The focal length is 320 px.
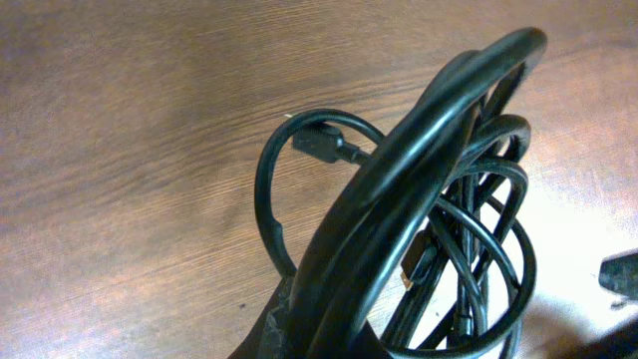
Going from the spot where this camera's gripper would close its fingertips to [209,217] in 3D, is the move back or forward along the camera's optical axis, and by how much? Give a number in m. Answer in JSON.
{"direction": "forward", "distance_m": 0.170}

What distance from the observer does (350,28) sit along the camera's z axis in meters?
0.291

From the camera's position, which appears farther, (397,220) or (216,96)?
(216,96)

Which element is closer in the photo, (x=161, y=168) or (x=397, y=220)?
(x=397, y=220)

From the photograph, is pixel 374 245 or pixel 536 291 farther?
pixel 536 291

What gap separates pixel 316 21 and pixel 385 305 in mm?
266

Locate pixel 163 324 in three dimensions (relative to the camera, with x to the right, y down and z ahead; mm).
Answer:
(-126, 116, 258)

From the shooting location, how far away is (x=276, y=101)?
0.908 feet

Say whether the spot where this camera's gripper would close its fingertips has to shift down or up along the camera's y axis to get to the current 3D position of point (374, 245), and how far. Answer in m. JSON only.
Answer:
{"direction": "up", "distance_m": 0.020}

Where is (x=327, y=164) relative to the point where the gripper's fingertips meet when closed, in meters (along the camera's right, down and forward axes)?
(0.007, -0.048, 0.191)

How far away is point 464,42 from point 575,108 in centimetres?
15.3

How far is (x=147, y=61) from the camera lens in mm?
253

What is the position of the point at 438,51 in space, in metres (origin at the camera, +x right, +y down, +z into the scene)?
(0.114, -0.124, 0.311)

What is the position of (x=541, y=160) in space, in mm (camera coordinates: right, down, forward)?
(236, -21, 341)

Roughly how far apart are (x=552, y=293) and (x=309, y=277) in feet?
1.278

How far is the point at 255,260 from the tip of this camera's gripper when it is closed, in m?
0.190

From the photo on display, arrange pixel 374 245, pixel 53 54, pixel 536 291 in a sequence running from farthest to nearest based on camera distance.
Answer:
pixel 536 291
pixel 53 54
pixel 374 245

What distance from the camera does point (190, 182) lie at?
0.859 ft

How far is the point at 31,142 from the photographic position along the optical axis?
236 millimetres

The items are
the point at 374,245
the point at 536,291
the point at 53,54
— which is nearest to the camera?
the point at 374,245

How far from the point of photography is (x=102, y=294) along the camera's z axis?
0.812 feet

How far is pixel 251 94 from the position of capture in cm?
27.2

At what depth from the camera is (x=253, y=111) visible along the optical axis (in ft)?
0.894

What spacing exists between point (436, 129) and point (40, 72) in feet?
0.962

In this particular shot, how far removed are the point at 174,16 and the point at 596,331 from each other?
0.536 m

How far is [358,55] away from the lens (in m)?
0.293

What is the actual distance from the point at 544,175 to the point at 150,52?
39.6 centimetres
